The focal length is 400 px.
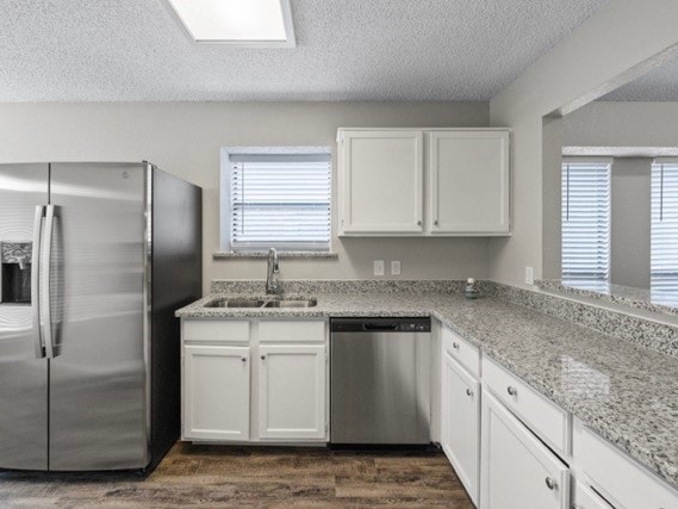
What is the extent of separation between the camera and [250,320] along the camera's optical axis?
7.90 feet

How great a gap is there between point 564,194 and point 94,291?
355 centimetres

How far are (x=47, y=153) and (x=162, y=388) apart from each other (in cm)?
212

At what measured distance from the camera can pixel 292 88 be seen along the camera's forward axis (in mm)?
2859

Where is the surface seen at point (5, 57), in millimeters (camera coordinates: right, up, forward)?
(-1983, 1168, 2331)

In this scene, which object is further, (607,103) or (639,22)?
(607,103)

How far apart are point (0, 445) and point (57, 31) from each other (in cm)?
225

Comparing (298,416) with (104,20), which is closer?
(104,20)

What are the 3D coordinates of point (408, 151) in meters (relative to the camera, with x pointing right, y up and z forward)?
(0.47, 0.70, 2.78)

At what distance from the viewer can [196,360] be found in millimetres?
2393

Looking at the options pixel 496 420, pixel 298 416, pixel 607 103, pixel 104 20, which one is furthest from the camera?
pixel 607 103

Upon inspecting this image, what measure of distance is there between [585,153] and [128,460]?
3801 millimetres

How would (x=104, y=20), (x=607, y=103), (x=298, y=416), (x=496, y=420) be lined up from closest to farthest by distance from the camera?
(x=496, y=420) < (x=104, y=20) < (x=298, y=416) < (x=607, y=103)

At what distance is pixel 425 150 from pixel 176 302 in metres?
1.94

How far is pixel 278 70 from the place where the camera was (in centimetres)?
257

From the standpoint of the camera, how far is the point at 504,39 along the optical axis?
87.6 inches

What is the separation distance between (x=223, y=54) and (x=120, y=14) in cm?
56

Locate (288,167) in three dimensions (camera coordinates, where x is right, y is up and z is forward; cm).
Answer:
(-41, 71, 329)

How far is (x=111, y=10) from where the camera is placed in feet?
6.18

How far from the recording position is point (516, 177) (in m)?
2.75

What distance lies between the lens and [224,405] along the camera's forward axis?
240cm

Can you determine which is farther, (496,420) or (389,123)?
(389,123)

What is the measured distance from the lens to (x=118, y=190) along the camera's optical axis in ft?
6.92
